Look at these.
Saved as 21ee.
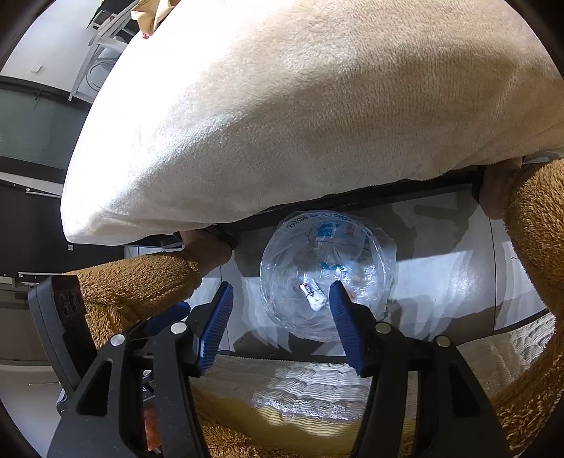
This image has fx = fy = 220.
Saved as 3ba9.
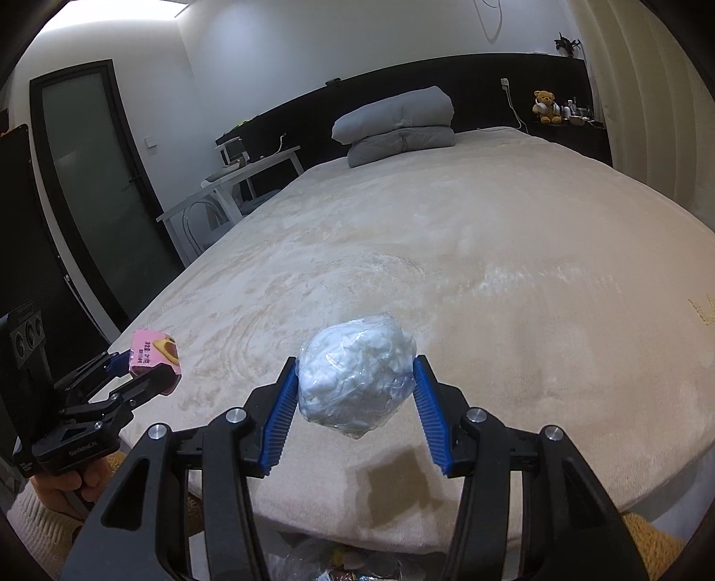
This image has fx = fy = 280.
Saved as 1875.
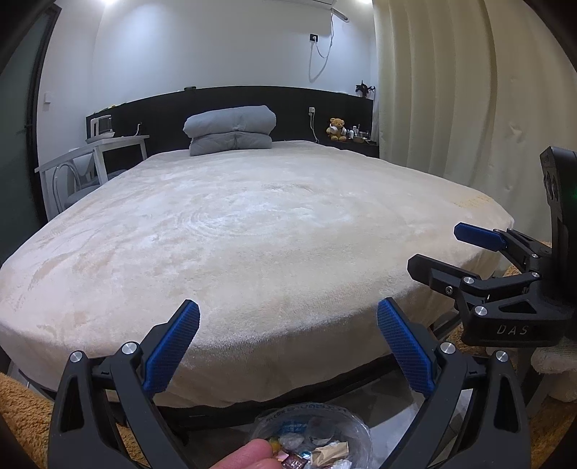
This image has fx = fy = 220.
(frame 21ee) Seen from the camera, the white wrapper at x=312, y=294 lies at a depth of 496 millimetres.
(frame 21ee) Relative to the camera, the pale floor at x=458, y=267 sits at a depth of 351 millimetres.
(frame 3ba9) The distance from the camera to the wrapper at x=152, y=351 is 169 millimetres.
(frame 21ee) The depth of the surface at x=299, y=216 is 419 millimetres.
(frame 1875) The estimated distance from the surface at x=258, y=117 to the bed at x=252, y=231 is 1472 millimetres.
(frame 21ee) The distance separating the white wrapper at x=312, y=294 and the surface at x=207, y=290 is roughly 407 millimetres.
